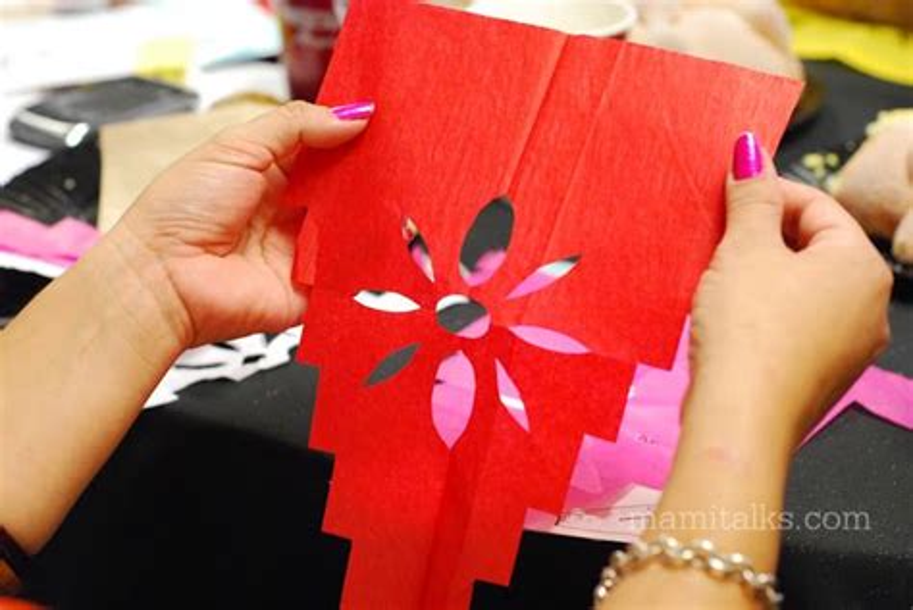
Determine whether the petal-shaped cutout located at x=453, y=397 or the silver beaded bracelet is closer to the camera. The silver beaded bracelet.
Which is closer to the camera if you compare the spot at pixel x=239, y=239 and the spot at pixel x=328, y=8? the spot at pixel x=239, y=239
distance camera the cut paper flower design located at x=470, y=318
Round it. The cut paper flower design located at x=470, y=318 sits about 74 centimeters away.
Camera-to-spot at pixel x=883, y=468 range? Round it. Close to 66 centimeters.
